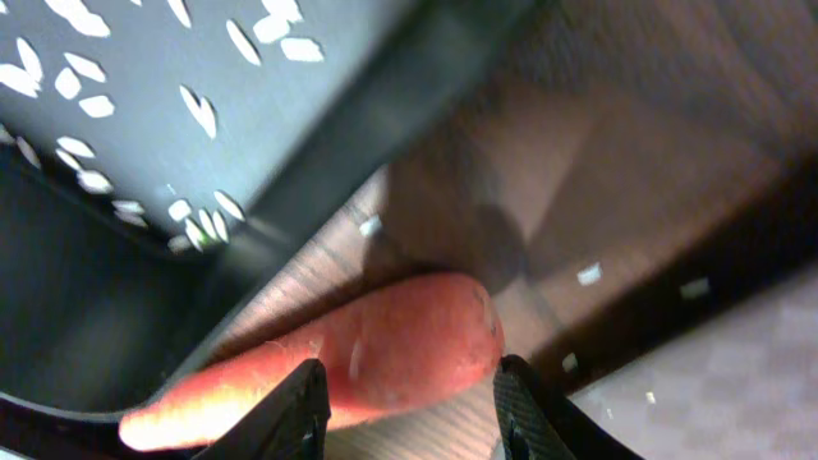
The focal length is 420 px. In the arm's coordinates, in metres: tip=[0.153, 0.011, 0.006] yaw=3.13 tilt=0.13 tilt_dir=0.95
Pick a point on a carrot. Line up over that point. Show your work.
Carrot: at (407, 344)
Where the gripper would land: (407, 377)
Gap right in the image ≈ -0.001 m
Gap up in the image ≈ 0.006 m
Image right, in the arm's axes = (cos(yaw), sin(yaw)) = (cos(3.13), sin(3.13)) = (-1.000, 0.012)
Image up, in the arm's axes = (-sin(yaw), cos(yaw)) = (-0.012, -1.000)
Move = gap right × image right + gap up × image up = -0.001 × (-1.000, 0.012) + 0.006 × (-0.012, -1.000) = (0.001, -0.006) m
Goal = tip + move = (0.153, 0.011) + (0.001, -0.006) = (0.154, 0.005) m
Length of the move = √(0.001² + (-0.006)²) = 0.006 m
Lined up already (within 0.02 m)? 0.006 < 0.02, so yes
